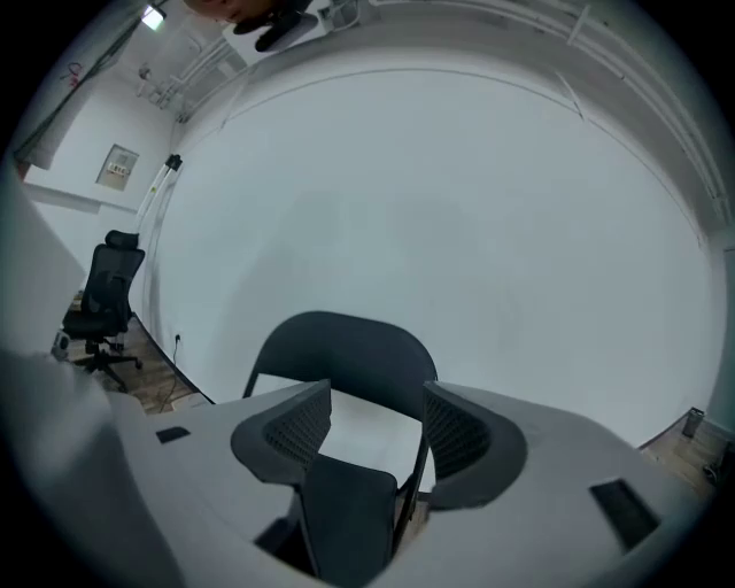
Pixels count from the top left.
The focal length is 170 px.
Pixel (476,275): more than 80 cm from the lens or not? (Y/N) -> N
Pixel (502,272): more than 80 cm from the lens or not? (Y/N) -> N
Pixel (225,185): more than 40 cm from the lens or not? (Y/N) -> Y
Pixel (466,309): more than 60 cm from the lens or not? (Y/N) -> N
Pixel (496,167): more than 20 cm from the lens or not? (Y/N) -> Y
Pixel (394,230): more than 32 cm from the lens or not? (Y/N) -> Y
